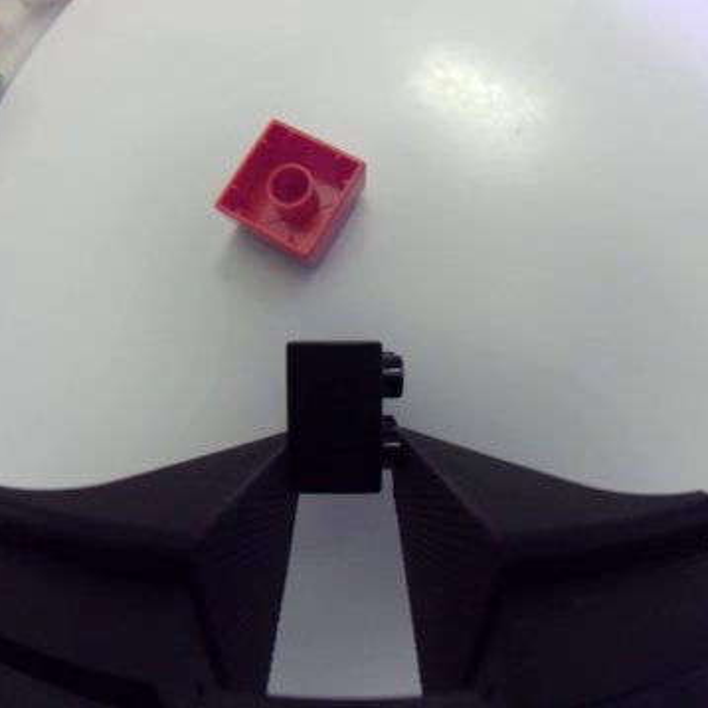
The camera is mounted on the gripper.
Question: Give an estimate of the overall length of the small black block at (335, 396).
Answer: I'd say 1.3 in.

Question: Can I get the width of the small black block at (335, 396)?
Answer: About 0.8 in, judging by the image.

